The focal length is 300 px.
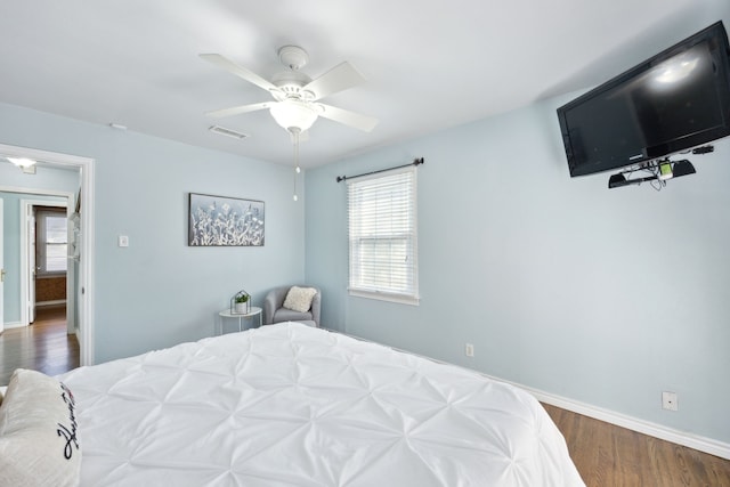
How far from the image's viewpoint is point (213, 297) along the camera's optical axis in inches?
143

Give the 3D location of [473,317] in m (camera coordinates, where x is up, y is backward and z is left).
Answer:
(-0.71, -2.90, -1.04)

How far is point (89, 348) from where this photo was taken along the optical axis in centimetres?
282

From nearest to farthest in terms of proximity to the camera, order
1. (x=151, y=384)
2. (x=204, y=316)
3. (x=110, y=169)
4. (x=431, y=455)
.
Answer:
(x=431, y=455), (x=151, y=384), (x=110, y=169), (x=204, y=316)

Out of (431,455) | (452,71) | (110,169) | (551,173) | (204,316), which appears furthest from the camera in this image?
(204,316)

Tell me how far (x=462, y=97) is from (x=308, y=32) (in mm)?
1335

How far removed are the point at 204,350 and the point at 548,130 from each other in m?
3.02

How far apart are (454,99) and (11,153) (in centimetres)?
370

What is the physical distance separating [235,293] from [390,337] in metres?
2.01

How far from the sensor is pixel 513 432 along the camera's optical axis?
1.09 meters

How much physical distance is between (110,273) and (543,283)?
3.97 m

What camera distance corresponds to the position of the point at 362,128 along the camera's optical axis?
2.10 metres

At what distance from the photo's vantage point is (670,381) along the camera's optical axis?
2035mm

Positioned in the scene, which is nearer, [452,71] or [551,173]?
[452,71]

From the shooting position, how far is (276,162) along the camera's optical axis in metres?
4.22

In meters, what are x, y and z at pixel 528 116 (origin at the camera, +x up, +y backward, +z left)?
(1.07, -2.58, -1.39)

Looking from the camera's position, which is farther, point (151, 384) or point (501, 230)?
point (501, 230)

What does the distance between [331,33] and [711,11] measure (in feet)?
6.51

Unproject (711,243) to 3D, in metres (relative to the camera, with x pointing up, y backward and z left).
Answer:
(0.00, -1.90, -2.17)

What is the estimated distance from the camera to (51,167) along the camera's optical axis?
453 centimetres

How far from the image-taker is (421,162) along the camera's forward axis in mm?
3260

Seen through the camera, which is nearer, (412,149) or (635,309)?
(635,309)

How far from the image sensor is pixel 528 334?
2594 millimetres
